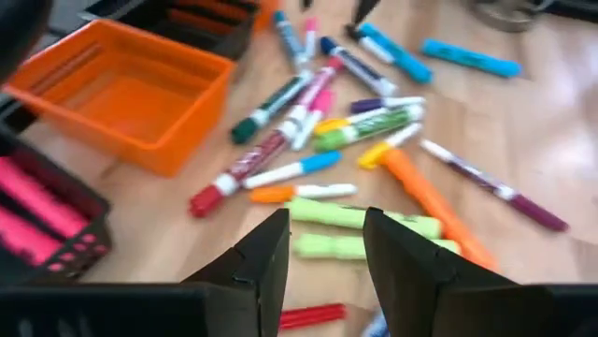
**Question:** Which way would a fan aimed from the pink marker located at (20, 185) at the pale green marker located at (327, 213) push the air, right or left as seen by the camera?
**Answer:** right

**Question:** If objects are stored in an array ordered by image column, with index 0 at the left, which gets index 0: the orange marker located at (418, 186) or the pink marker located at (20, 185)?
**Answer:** the pink marker

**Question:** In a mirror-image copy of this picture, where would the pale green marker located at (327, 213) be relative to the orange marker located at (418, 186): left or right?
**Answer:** right

